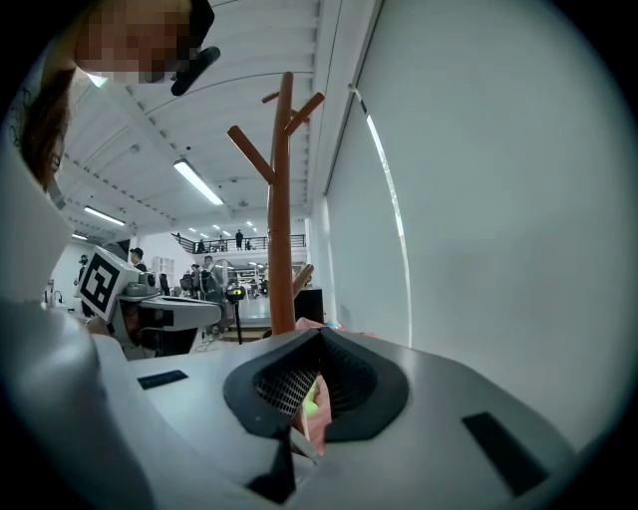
the coat rack seen at column 284, row 198-point column 196, row 138 closer to camera: The coat rack seen at column 284, row 198
point column 346, row 236-point column 414, row 294 closer to camera: Point column 414, row 294
point column 234, row 253-point column 393, row 226 closer to camera: Point column 393, row 226
point column 295, row 251-point column 414, row 318 closer to camera: Point column 414, row 318
the coat rack seen at column 284, row 198 / point column 295, row 251 distance: 376.6 centimetres
